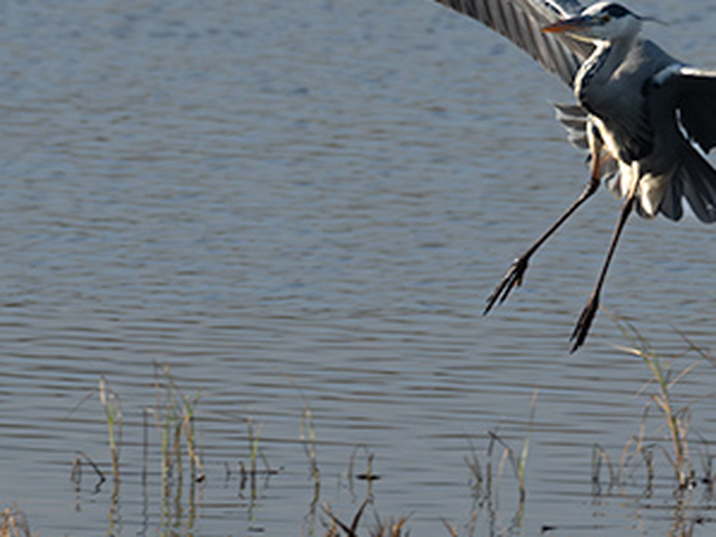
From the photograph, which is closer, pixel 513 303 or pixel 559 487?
pixel 559 487

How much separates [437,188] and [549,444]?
750 cm

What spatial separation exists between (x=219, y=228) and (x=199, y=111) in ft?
15.6

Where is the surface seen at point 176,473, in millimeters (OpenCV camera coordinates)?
(-558, 628, 17544)

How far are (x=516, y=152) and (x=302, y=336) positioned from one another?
6.48 meters

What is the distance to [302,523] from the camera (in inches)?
656

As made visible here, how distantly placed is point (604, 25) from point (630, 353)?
9.86 ft

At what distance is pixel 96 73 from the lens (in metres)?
30.8

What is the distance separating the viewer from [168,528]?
1664 cm

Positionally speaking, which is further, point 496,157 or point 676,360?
point 496,157

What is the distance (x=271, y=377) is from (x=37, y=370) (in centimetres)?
84

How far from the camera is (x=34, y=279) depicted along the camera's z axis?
22.7m

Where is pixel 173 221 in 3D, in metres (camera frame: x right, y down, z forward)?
(-0.79, -0.20, 24.59)

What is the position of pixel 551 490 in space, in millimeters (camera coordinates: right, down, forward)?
(591, 675, 17419)

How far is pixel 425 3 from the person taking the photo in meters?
35.0

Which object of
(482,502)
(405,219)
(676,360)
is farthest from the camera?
(405,219)

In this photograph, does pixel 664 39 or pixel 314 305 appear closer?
pixel 314 305

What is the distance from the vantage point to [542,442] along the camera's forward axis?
18.4 m

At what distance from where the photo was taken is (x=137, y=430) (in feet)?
60.5

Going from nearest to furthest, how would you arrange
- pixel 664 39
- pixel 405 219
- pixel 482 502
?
1. pixel 482 502
2. pixel 405 219
3. pixel 664 39

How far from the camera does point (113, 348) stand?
20.7 metres

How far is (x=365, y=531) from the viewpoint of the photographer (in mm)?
16436

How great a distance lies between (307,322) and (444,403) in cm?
222
